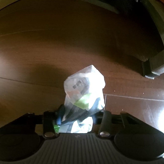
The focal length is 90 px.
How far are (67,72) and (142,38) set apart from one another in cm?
23.5

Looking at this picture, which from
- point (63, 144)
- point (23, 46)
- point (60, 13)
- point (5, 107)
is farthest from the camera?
point (60, 13)

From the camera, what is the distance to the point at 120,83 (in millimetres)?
183

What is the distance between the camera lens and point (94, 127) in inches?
6.12

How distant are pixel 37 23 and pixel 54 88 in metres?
0.202

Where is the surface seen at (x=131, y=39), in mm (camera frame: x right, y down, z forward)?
(133, -114, 209)

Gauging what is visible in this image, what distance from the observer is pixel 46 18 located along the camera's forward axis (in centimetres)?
21.6

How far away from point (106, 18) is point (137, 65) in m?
0.156

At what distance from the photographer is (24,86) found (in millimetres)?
171

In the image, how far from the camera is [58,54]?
0.621 ft

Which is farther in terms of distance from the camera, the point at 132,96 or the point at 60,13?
the point at 60,13

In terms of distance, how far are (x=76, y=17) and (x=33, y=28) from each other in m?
0.124

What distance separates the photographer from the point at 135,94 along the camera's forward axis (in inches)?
7.05

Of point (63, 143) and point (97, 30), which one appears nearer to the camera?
point (63, 143)

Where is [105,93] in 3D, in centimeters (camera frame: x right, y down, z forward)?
(4.5, 2.3, 17.6)

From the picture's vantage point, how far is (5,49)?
0.189m

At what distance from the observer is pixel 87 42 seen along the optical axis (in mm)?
199

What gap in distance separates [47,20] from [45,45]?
94 mm

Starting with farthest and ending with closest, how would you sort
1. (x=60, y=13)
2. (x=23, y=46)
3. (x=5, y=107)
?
(x=60, y=13) > (x=23, y=46) > (x=5, y=107)

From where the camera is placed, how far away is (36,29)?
0.675 ft

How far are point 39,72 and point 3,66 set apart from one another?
11.5cm

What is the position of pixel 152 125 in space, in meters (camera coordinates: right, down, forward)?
(0.177, 0.106, 0.164)

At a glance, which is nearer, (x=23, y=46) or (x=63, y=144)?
(x=63, y=144)
